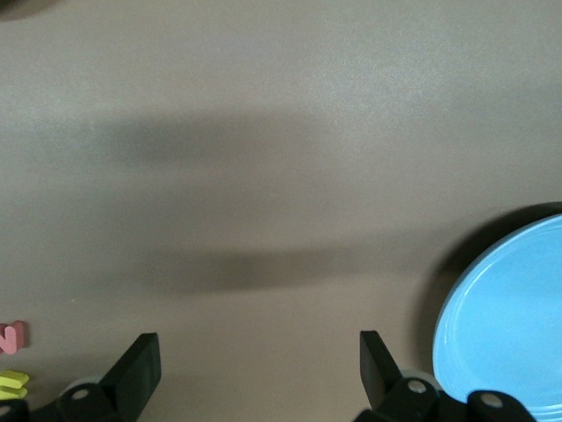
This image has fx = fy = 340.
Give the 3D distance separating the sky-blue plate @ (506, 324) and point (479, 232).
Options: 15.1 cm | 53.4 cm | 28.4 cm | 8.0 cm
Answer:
8.0 cm
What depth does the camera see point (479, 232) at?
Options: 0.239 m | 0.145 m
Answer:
0.239 m
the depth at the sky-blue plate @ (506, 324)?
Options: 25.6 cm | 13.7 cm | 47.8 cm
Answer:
25.6 cm
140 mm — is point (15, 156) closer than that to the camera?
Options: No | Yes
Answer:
No
